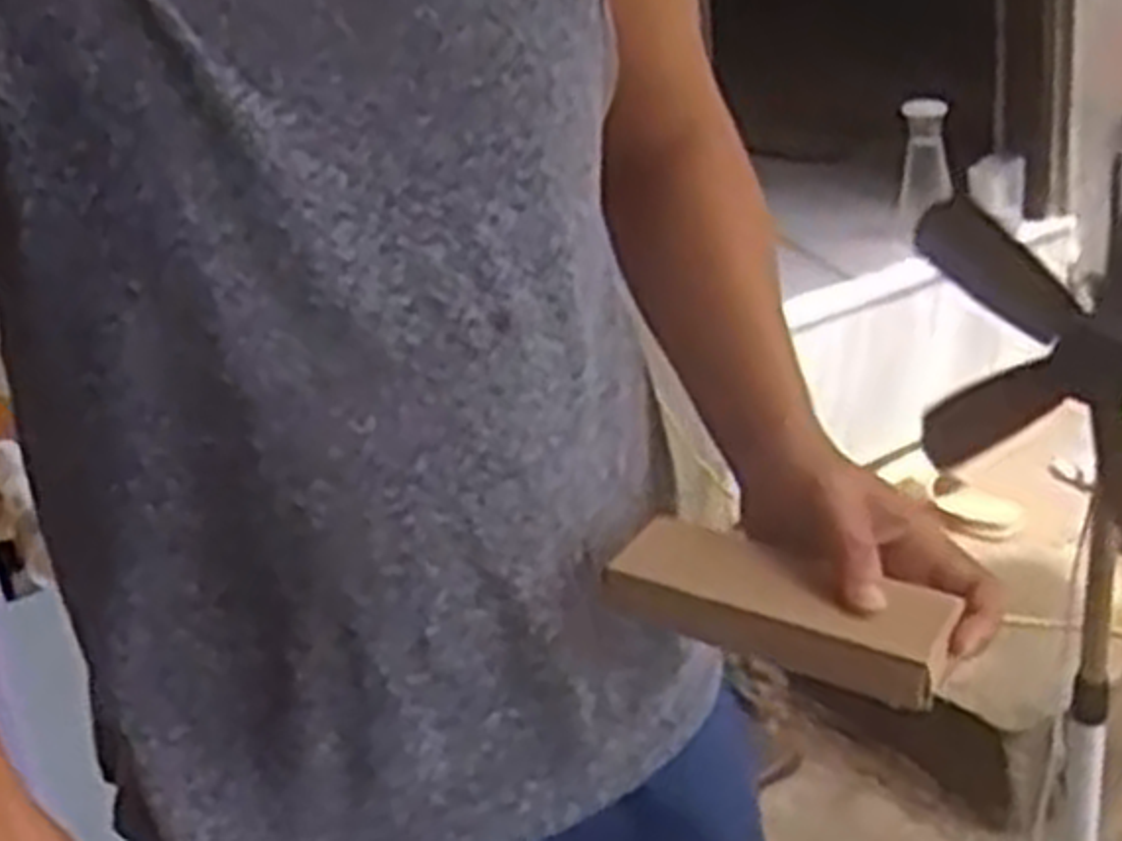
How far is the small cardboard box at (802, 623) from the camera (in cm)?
72.7
